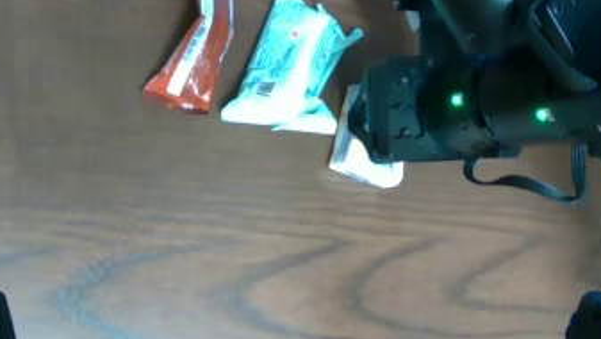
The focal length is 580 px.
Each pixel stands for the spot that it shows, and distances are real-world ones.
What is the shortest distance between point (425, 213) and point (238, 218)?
162 millimetres

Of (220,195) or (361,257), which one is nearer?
(220,195)

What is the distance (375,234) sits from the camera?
47.7cm

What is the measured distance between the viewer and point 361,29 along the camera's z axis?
46.8 centimetres

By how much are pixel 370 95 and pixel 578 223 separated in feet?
0.98

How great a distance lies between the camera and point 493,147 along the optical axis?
0.32 m

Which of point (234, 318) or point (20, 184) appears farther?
point (234, 318)

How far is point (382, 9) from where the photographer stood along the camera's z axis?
20.13 inches

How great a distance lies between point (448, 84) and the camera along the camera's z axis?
329 mm

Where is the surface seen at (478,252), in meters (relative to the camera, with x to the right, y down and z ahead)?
(0.153, 0.071, 0.509)

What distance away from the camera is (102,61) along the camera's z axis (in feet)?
1.38

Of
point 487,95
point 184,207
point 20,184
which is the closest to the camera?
point 487,95

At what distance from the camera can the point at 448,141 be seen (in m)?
0.34

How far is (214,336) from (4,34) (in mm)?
261

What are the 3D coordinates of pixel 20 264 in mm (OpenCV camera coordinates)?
(-185, 63, 384)

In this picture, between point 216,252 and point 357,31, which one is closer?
point 216,252

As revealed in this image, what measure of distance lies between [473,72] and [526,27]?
6.8cm

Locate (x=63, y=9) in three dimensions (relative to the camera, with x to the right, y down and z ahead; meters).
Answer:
(-0.175, -0.118, 0.415)

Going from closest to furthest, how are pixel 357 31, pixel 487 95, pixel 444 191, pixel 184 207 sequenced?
1. pixel 487 95
2. pixel 184 207
3. pixel 357 31
4. pixel 444 191

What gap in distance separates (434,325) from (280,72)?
9.44 inches

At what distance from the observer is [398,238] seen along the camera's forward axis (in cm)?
48.4

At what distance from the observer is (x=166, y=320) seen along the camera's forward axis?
0.41m

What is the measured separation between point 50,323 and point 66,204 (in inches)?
3.09
